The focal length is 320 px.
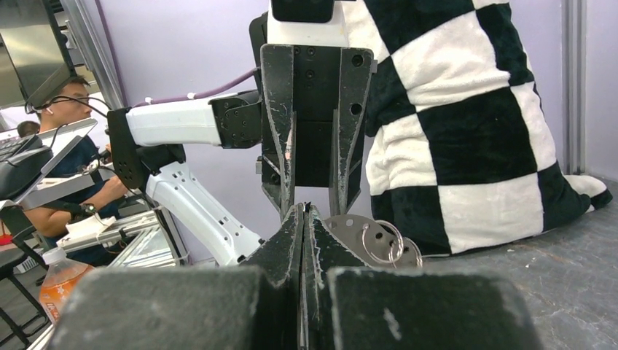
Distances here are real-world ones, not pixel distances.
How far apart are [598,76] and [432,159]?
0.47 m

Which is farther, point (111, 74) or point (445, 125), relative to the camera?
point (111, 74)

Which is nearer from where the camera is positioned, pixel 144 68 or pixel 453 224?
pixel 453 224

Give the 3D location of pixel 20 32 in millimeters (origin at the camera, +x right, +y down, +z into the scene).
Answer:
(-563, -282, 615)

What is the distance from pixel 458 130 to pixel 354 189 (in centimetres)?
38.5

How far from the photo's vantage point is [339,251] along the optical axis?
0.09m

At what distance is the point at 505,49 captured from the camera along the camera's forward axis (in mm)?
519

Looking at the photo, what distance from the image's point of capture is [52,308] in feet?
1.79

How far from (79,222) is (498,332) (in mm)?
1507

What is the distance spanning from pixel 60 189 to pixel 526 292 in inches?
33.26

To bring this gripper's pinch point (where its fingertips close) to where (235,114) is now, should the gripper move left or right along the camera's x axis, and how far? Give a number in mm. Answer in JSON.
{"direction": "left", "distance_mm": 76}

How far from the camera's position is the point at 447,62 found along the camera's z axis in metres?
0.51

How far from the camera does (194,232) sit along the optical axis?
0.48 metres

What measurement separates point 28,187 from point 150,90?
1.100 ft

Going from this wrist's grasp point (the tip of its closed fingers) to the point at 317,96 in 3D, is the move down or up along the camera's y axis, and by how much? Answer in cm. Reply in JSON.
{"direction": "up", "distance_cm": 7.2}

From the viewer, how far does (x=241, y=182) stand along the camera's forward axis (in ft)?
2.56

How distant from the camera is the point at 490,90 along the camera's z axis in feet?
1.68

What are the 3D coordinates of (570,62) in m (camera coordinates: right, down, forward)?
(0.600, -0.259, 0.711)

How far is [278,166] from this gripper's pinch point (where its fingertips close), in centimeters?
7.9

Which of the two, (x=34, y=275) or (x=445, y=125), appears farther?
(x=34, y=275)

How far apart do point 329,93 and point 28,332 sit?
2822mm

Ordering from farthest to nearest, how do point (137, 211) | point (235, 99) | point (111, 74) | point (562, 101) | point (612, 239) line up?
point (137, 211)
point (562, 101)
point (111, 74)
point (612, 239)
point (235, 99)

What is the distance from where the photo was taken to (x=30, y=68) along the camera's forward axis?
63.0 centimetres

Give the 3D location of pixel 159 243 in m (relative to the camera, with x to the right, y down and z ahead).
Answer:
(-0.472, 0.216, 1.000)

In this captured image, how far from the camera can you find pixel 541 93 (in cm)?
74.6

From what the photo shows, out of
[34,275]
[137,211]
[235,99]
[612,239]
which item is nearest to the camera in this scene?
[235,99]

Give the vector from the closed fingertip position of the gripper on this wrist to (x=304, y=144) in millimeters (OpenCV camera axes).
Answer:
(-1, -40, 83)
